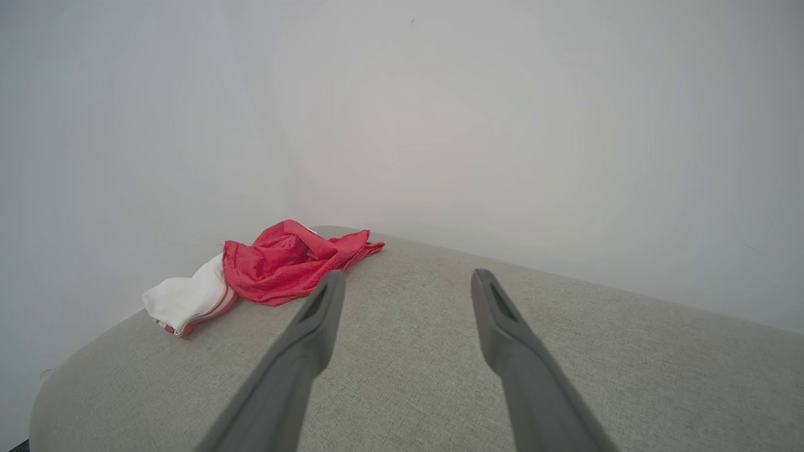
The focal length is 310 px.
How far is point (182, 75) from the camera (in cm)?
74.7
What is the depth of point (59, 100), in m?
0.596
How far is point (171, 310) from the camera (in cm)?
38.7
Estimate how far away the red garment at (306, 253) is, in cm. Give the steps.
Actual size ≈ 21.5 cm
Edge pixels: (226, 282), (369, 232)
Size in pixels = sqrt((369 - 226)^2 + (282 - 232)^2) = 151 px
Distance from the camera = focal length * actual size / size in pixels = 310 * 21.5 / 151 = 44.1 cm
